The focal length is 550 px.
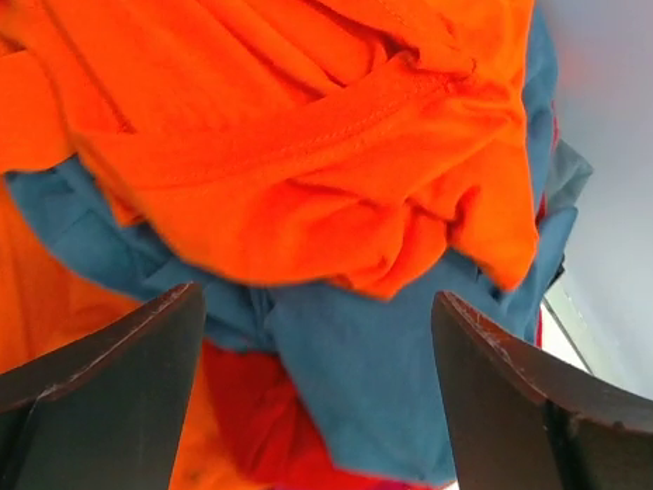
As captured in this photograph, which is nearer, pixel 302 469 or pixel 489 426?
pixel 489 426

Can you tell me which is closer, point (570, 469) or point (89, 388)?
point (570, 469)

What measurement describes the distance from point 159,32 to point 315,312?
0.374 feet

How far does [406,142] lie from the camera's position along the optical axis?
18.9 centimetres

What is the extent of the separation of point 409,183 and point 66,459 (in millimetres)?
136

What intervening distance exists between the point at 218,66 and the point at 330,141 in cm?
4.8

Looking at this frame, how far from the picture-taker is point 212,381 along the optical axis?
233 mm

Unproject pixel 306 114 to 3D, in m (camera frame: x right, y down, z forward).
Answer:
(-0.006, -0.044, 0.185)

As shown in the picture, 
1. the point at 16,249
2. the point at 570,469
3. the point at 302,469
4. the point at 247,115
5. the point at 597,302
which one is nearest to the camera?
the point at 570,469

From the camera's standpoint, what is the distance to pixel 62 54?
0.20m

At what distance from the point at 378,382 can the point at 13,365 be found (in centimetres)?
18.5

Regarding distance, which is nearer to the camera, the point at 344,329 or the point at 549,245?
the point at 344,329

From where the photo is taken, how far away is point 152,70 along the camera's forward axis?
18.8 cm

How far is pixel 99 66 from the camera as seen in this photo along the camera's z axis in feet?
0.62

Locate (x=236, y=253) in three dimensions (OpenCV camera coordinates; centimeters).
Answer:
(-3.0, 0.3, 18.6)

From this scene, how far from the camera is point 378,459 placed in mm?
224

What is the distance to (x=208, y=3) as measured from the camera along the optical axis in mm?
195

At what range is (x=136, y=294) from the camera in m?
0.23

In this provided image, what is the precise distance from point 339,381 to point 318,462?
0.05 meters

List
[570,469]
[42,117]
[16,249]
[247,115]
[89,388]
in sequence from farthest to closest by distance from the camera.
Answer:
[16,249], [42,117], [247,115], [89,388], [570,469]

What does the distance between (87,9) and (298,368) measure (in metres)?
0.15

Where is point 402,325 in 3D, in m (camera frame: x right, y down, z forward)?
(0.030, 0.031, 0.218)

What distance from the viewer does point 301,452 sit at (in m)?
0.23
